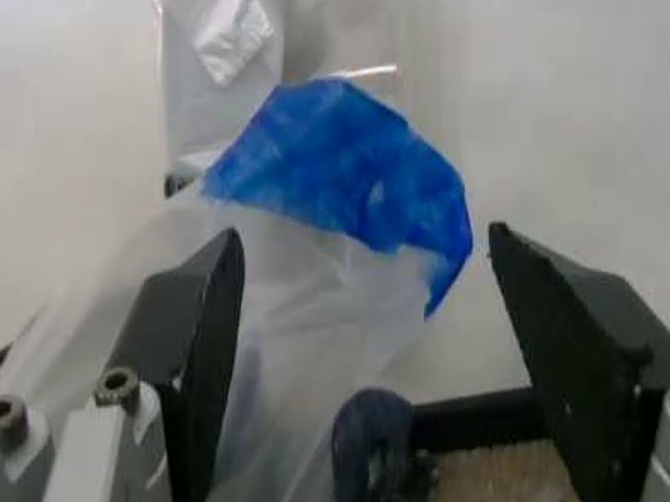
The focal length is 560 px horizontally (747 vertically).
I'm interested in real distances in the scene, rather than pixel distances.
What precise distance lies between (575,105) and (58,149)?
52.2cm

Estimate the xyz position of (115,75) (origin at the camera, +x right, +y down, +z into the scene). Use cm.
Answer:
(-21.8, -13.0, 54.3)

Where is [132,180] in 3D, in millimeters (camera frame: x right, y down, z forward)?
(-220, -58, 593)

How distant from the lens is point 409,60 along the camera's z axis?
51.7cm

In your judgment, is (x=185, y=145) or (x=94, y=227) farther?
(x=94, y=227)

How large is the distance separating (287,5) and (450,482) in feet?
1.259

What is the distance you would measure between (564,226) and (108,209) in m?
0.491

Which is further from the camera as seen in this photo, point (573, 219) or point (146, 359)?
point (573, 219)

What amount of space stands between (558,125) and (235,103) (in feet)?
0.991

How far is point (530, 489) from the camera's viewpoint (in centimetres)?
54.0

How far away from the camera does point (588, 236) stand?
0.585 m

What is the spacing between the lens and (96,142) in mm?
576

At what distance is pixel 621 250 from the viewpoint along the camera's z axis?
0.590 metres

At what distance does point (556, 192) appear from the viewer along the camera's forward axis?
1.858 ft

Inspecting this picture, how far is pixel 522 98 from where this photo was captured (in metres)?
0.525

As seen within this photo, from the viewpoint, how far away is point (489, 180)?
56.6 centimetres

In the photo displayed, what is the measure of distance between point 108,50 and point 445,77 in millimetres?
323

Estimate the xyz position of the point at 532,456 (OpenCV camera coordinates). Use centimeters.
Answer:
(19.6, 15.4, 56.1)

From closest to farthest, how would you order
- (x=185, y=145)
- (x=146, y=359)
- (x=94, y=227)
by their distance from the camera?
(x=146, y=359)
(x=185, y=145)
(x=94, y=227)

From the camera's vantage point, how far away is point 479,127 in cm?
54.2

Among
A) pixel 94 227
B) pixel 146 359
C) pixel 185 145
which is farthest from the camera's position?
pixel 94 227

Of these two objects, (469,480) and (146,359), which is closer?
(146,359)

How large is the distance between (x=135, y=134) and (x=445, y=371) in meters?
0.414
